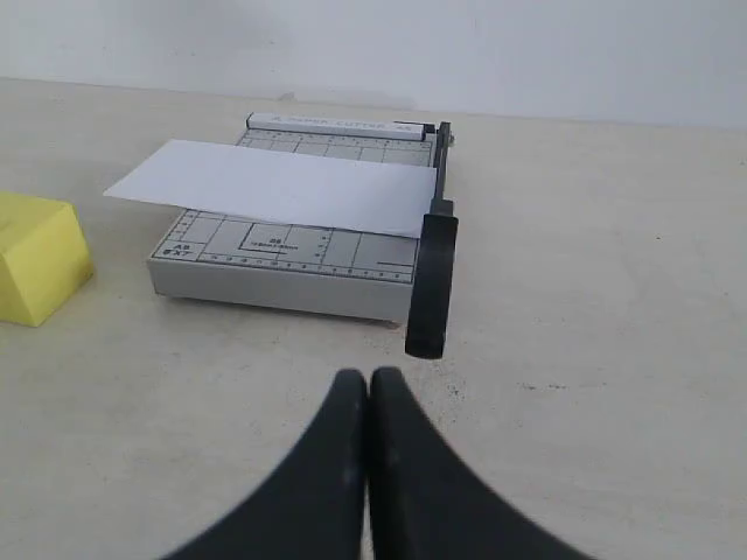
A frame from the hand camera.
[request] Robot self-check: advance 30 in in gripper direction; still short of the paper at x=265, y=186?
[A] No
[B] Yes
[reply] [A] No
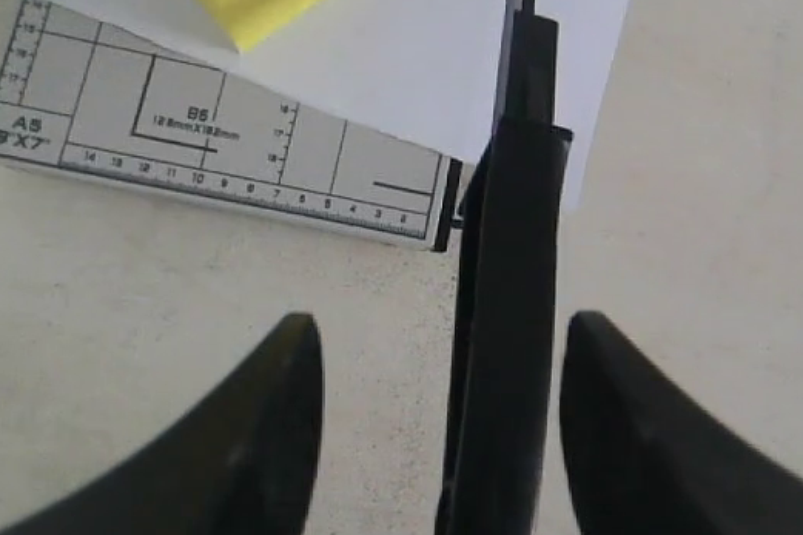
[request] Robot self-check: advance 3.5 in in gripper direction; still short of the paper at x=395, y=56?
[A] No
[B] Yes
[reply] [B] Yes
